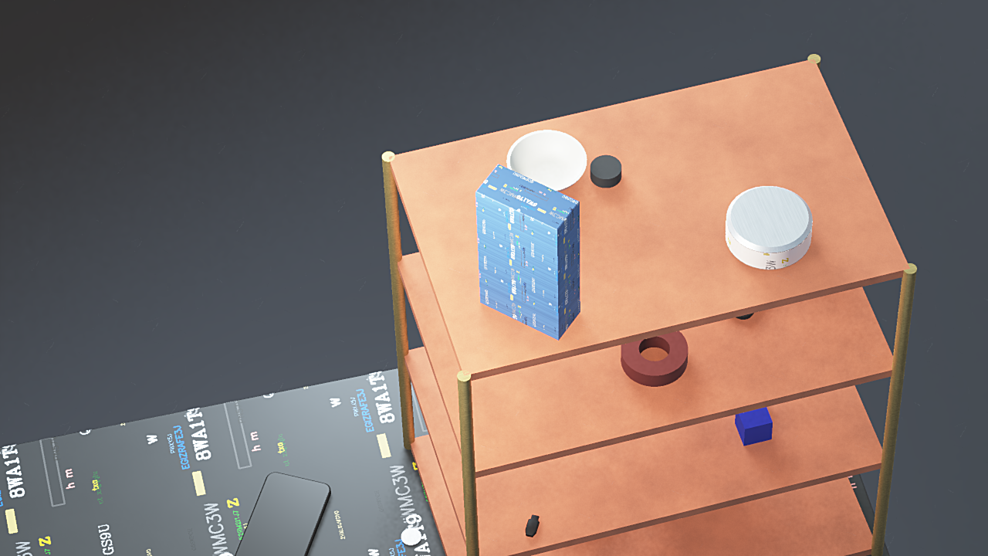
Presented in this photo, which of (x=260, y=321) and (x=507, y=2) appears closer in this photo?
(x=260, y=321)

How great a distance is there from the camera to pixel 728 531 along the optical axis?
3785mm

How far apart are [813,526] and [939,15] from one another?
5.752 ft

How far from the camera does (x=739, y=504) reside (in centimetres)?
380.6

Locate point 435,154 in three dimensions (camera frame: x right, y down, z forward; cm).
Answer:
(-5.9, -12.6, 348.2)

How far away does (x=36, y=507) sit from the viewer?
3.839m

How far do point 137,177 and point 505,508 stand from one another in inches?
67.86

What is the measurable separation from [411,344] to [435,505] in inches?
46.63

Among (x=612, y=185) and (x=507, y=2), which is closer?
(x=612, y=185)

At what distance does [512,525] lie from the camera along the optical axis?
3.597 metres

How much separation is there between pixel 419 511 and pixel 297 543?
0.466 ft

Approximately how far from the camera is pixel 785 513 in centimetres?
379.8

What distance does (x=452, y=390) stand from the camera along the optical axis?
11.493ft

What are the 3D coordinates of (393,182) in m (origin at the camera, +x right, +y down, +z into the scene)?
(-0.103, -0.098, 3.505)

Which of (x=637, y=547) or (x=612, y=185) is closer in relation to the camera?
(x=612, y=185)

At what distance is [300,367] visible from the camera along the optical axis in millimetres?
4966

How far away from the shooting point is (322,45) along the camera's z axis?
5.353 meters
